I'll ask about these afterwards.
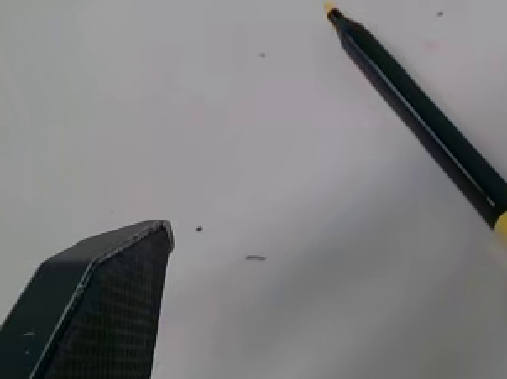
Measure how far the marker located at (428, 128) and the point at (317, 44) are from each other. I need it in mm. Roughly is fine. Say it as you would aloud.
sixty-five millimetres
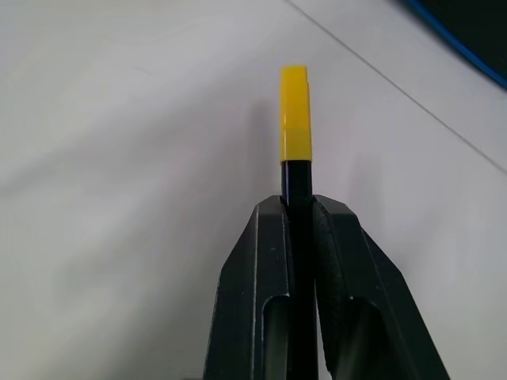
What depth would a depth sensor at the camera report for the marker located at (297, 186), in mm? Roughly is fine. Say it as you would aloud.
ninety-two millimetres
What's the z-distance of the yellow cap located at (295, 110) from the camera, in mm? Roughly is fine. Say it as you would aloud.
one hundred millimetres
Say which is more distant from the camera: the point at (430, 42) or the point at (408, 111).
the point at (430, 42)
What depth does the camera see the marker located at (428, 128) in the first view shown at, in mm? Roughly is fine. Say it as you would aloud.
one hundred ninety millimetres
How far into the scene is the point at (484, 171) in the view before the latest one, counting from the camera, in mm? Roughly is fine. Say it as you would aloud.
one hundred seventy-seven millimetres
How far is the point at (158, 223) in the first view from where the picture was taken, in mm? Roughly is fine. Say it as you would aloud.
one hundred three millimetres
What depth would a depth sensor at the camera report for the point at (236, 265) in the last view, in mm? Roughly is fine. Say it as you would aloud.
sixty-seven millimetres
